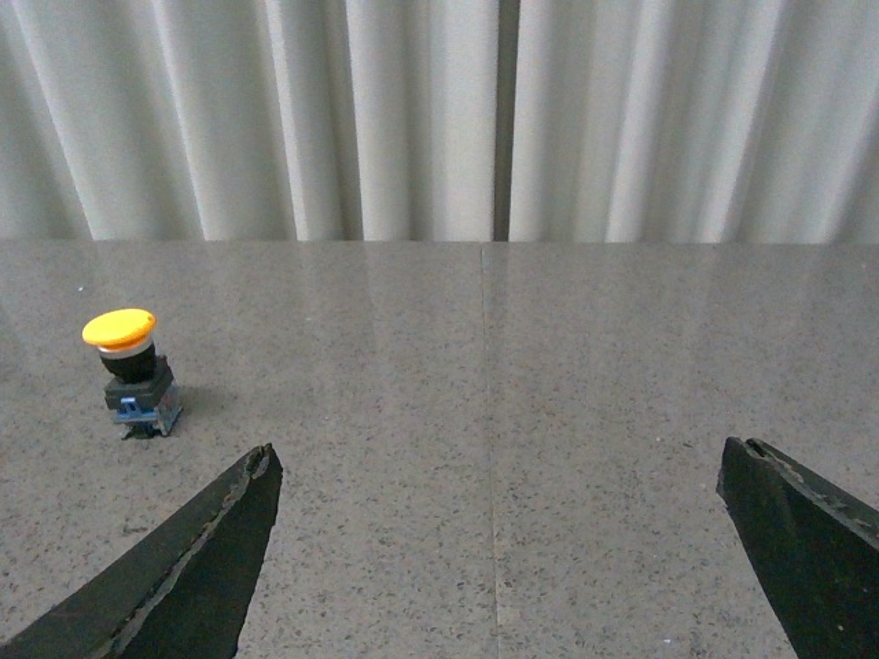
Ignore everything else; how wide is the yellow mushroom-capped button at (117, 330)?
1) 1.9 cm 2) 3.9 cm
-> 2) 3.9 cm
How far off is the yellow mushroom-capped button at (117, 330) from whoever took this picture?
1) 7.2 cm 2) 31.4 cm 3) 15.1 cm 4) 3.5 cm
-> 2) 31.4 cm
